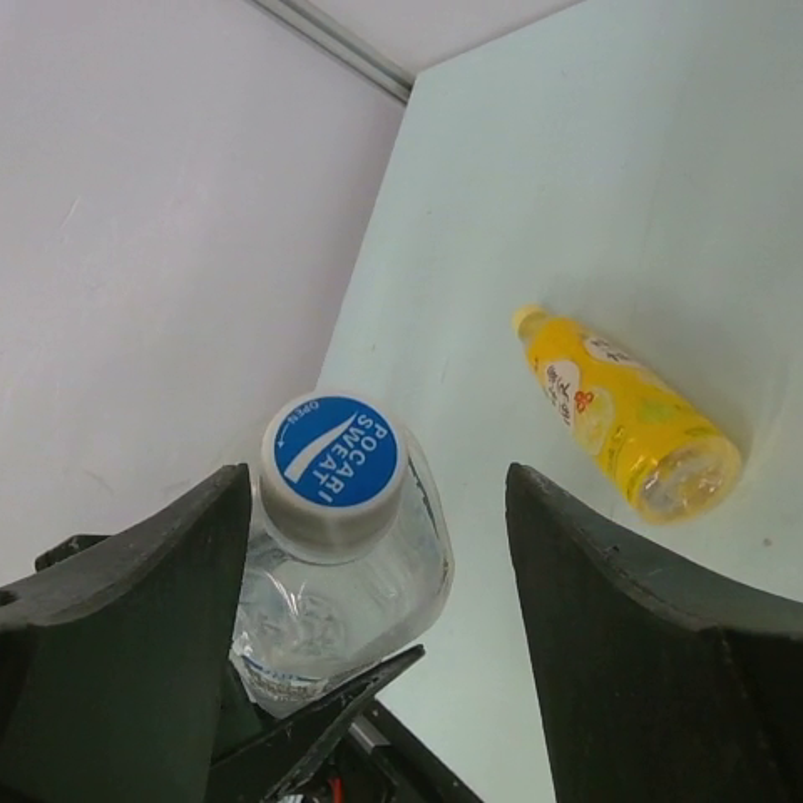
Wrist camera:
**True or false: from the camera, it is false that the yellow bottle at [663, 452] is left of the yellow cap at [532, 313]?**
True.

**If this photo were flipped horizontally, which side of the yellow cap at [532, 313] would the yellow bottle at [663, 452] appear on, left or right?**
Left.

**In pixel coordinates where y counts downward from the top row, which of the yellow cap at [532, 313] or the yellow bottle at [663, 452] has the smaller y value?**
The yellow cap.

